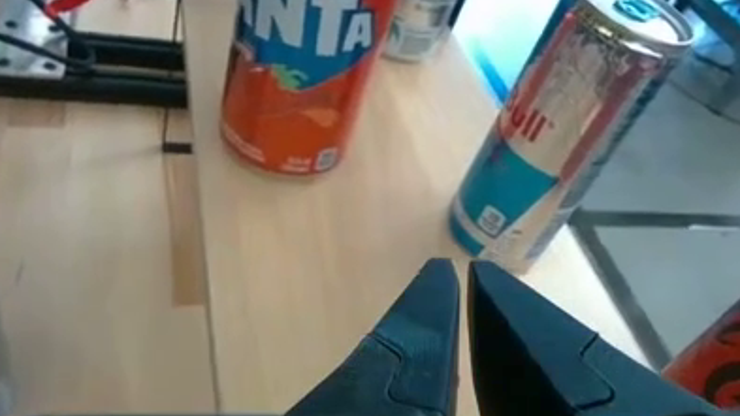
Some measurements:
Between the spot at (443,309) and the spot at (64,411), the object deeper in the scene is the spot at (64,411).
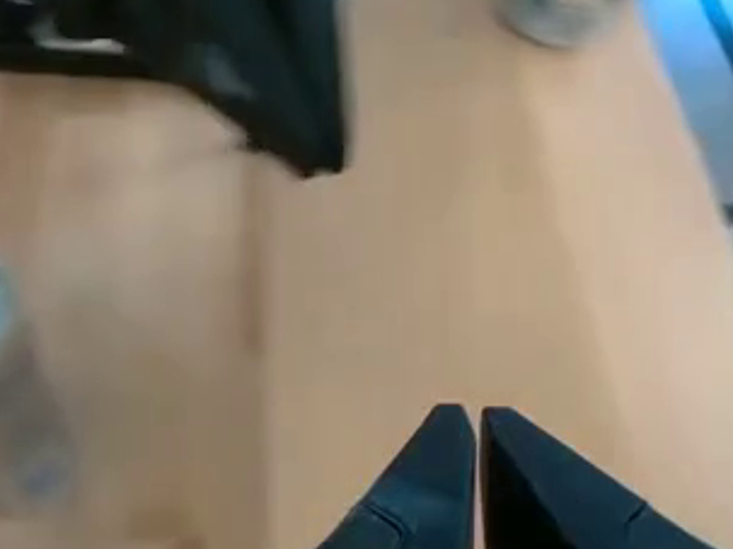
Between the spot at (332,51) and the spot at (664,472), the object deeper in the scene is the spot at (664,472).
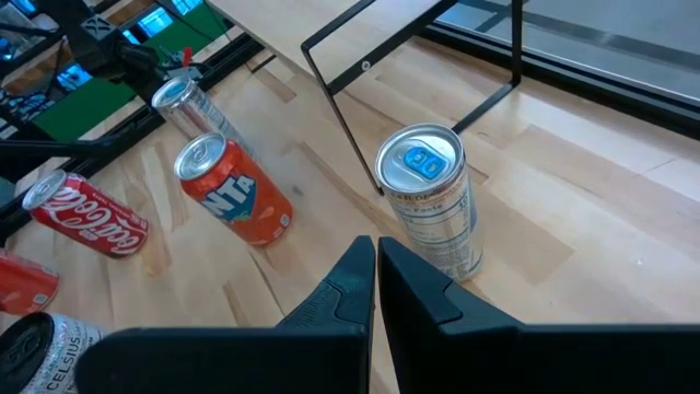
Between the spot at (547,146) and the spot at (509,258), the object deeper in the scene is the spot at (547,146).
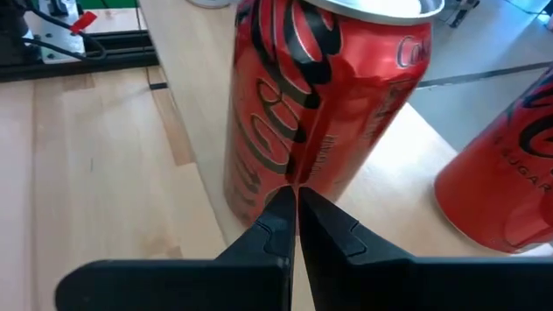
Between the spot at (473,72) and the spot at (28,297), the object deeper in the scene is the spot at (473,72).
